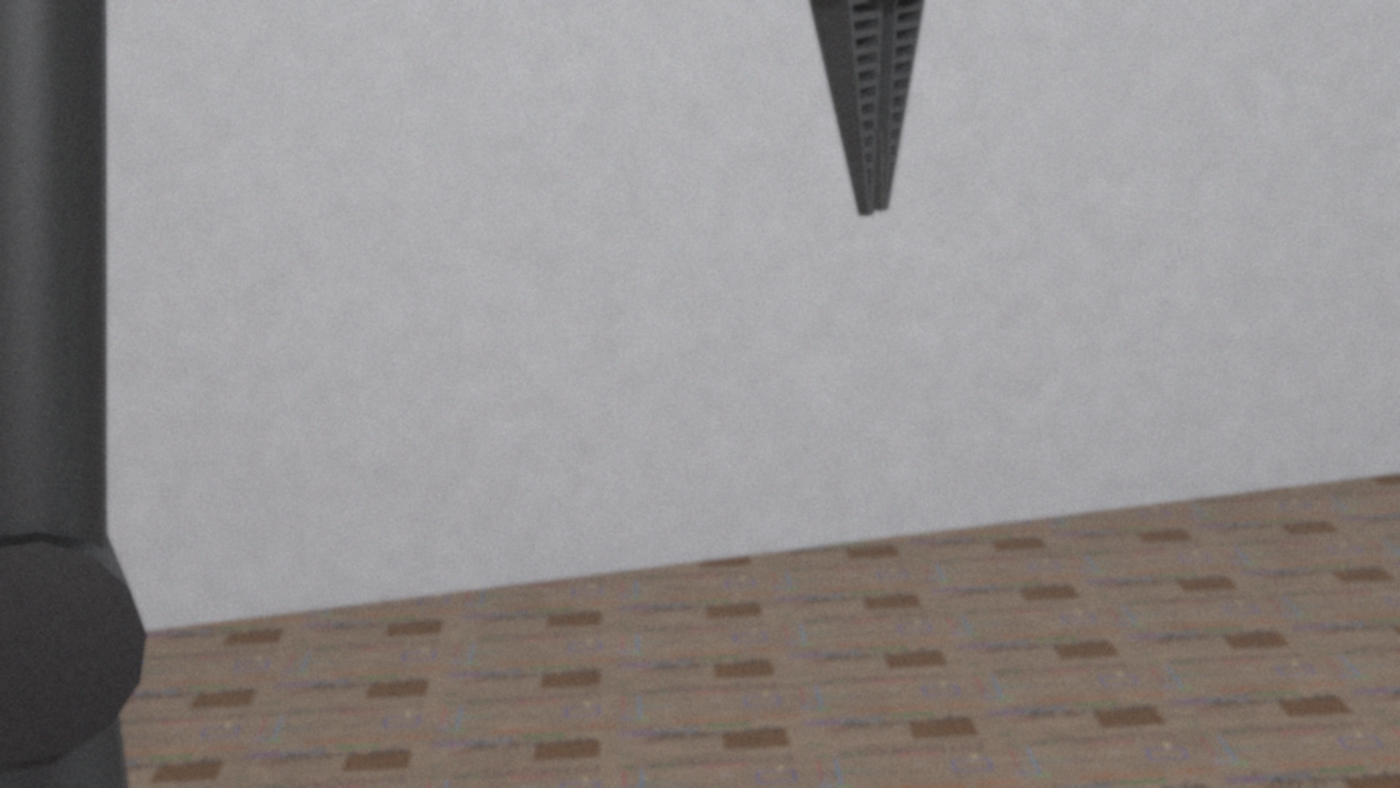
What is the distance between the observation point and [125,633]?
0.70 metres

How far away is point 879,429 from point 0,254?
3119mm

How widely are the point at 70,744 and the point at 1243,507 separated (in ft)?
11.22

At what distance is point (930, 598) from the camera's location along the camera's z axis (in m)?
3.45

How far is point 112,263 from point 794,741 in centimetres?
139.1

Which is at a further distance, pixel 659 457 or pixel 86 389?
pixel 659 457

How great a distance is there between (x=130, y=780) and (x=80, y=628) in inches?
90.27

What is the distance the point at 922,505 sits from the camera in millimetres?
3791

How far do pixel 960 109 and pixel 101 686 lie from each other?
307.9cm

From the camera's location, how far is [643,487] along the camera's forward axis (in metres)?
3.64

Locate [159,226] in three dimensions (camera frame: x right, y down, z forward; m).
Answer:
(-0.898, -0.278, 3.320)

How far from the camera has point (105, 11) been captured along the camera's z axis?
691 millimetres

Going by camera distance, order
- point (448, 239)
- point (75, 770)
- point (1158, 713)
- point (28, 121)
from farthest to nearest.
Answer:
1. point (448, 239)
2. point (1158, 713)
3. point (75, 770)
4. point (28, 121)

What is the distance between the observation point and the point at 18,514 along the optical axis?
68.9 cm

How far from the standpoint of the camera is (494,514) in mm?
3578

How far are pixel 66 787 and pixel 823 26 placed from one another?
1.614 ft

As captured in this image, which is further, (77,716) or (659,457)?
(659,457)

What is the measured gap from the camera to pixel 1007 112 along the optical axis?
3.66 meters

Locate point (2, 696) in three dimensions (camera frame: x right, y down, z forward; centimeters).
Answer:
(-24.0, 10.4, 68.6)

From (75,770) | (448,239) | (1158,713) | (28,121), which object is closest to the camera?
(28,121)

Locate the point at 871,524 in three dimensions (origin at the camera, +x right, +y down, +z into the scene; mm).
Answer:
(324, 247, 3773)

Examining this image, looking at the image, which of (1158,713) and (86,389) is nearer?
(86,389)

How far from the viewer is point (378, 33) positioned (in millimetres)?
3342
